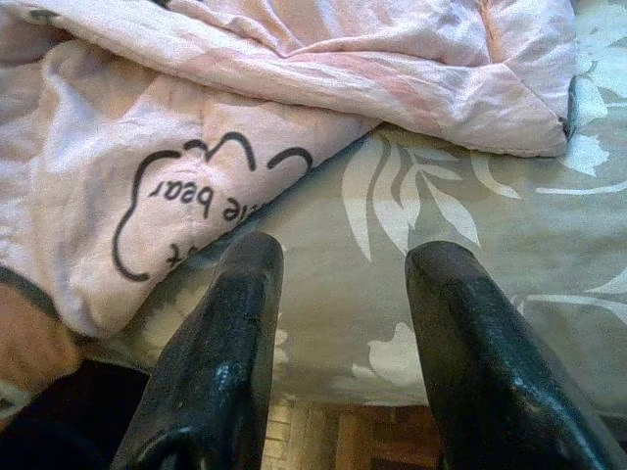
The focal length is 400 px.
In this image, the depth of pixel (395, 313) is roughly 9 inches.
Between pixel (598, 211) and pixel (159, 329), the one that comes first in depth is pixel (598, 211).
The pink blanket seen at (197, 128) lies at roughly 9 inches from the camera.
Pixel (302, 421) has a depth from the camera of 25 inches.
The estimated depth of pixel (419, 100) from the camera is 9 inches.
